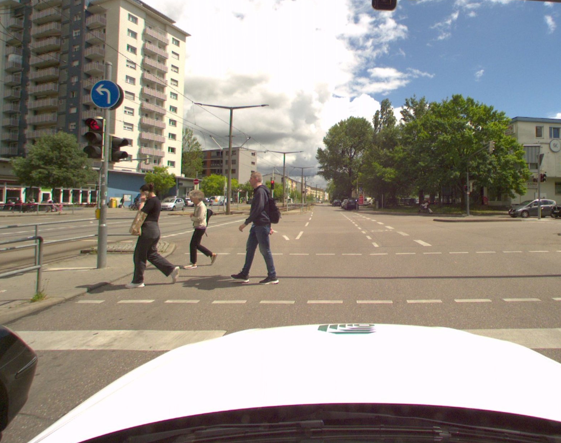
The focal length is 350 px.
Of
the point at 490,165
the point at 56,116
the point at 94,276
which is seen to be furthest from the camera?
the point at 56,116

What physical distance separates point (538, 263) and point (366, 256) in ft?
12.3

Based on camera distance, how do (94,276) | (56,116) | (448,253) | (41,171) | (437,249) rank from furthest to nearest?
1. (56,116)
2. (41,171)
3. (437,249)
4. (448,253)
5. (94,276)

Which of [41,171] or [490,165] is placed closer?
[490,165]

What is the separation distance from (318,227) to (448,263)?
1061 centimetres

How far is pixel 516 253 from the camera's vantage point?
777 cm

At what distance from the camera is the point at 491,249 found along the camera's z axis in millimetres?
8639

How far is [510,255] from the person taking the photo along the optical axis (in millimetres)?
7746

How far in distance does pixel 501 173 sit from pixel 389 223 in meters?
18.1

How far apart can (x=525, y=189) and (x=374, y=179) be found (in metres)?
17.7

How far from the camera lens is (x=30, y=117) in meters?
72.1

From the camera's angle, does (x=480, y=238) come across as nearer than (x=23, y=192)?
Yes

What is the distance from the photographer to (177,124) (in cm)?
7494

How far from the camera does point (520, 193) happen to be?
3038 cm

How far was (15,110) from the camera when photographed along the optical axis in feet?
249

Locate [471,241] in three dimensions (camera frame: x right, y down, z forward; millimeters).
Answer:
(6196, 653, 10387)

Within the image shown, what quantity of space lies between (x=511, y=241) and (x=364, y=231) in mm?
6148

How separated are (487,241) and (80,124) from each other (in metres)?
71.9

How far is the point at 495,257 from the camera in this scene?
7613 millimetres

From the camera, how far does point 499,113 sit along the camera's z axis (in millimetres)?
30984

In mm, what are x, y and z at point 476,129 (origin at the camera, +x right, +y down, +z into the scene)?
(19832, -9094, 31572)

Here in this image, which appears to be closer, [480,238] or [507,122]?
[480,238]

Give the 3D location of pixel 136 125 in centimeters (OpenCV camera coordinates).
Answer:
(-2513, -1739, 6749)
